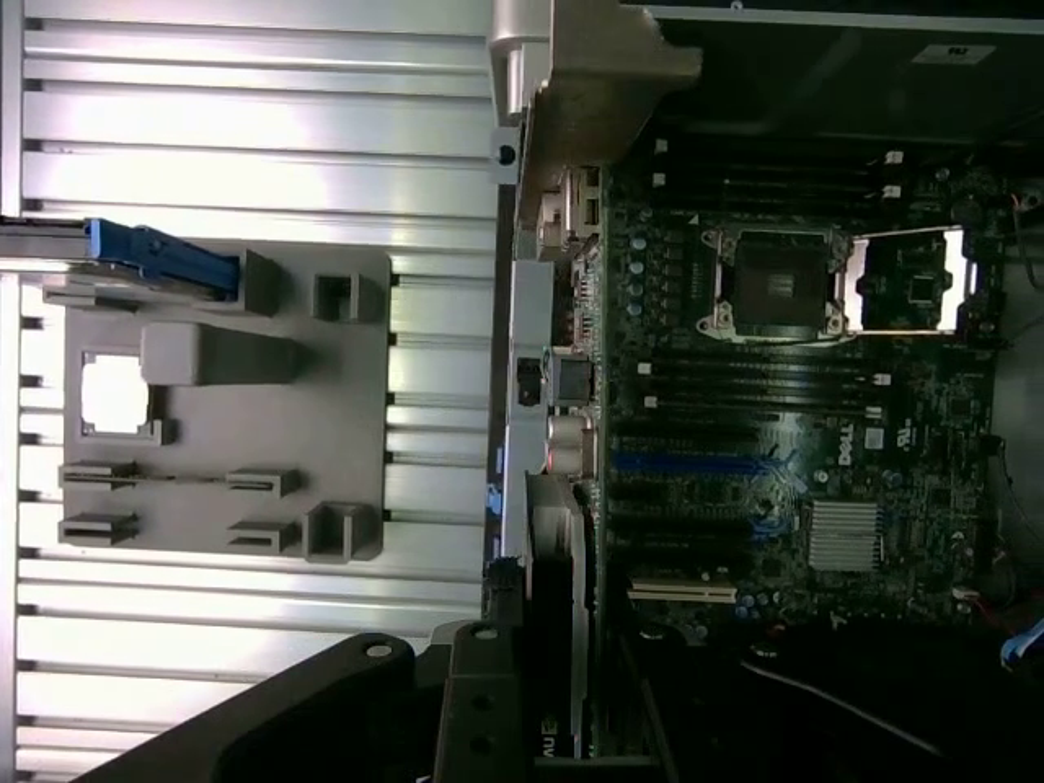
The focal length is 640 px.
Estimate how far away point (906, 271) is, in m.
0.403
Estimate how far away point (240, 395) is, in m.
0.427
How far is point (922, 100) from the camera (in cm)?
34.0
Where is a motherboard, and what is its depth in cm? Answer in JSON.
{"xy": [788, 305], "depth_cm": 40.2}
